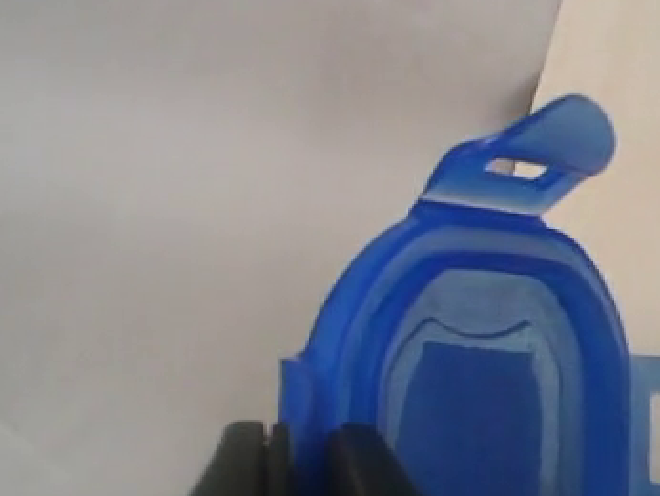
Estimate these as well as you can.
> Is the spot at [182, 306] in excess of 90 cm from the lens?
Nope
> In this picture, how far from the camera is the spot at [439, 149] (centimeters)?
Around 47 cm.
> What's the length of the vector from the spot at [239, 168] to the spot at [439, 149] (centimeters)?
I'd say 11 cm.
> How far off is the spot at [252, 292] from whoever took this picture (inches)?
Close to 17 in.
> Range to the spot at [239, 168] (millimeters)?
Approximately 415 mm.
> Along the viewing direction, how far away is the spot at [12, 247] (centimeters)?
About 37 cm from the camera.
